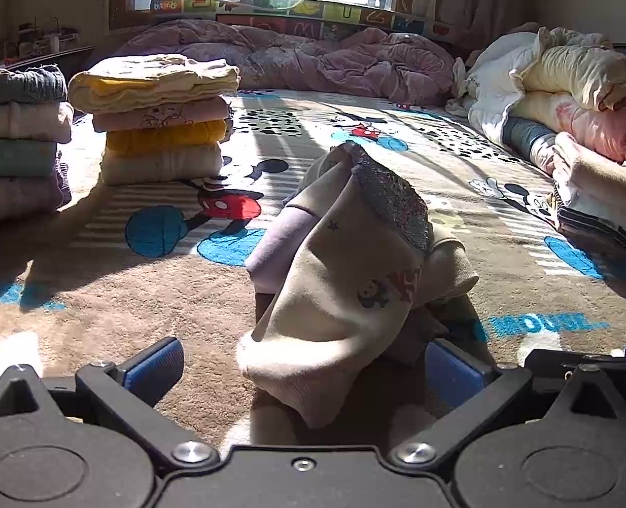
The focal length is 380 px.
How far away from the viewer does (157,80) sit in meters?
0.45

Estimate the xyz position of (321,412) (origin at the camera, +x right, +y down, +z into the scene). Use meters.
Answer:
(0.006, 0.107, 0.238)

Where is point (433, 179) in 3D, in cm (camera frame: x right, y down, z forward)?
(22.2, -13.6, 65.9)

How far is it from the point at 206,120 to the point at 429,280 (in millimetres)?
393

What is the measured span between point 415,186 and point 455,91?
1.07m

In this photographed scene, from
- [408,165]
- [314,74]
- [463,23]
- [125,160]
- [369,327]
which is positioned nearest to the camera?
[369,327]

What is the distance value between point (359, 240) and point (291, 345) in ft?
0.32

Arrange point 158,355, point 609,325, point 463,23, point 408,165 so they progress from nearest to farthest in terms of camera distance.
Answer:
point 158,355, point 609,325, point 408,165, point 463,23

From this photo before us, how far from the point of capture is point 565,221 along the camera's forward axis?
54.1 centimetres

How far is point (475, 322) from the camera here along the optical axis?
0.34 m

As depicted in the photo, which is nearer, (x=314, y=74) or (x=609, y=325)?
(x=609, y=325)

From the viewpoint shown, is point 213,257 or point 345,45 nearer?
point 213,257

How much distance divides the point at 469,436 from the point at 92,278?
14.42 inches

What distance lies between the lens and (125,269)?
1.148 ft

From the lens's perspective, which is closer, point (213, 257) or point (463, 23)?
point (213, 257)

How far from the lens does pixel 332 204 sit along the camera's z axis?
0.31 metres

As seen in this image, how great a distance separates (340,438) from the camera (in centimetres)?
23.4

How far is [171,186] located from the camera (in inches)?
21.02

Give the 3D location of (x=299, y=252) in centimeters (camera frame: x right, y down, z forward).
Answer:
(-1.0, -0.1, 28.6)

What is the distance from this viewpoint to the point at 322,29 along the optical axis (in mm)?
1579

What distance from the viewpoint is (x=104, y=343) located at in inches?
10.54

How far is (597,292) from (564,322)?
0.12 meters

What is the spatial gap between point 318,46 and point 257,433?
5.506 ft
